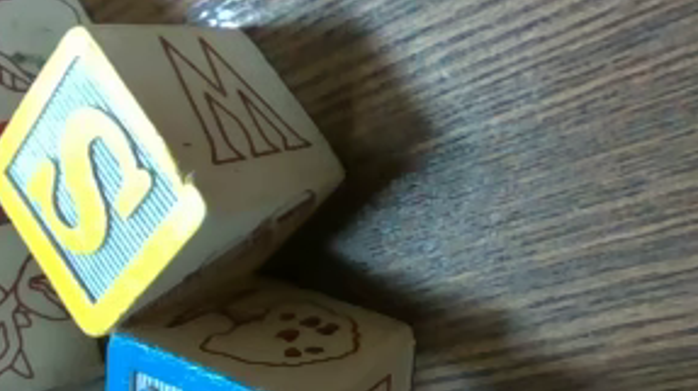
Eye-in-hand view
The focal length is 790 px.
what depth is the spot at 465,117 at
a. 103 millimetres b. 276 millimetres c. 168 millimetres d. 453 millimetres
a
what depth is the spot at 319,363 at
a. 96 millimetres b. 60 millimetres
a
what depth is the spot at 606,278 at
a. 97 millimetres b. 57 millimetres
a
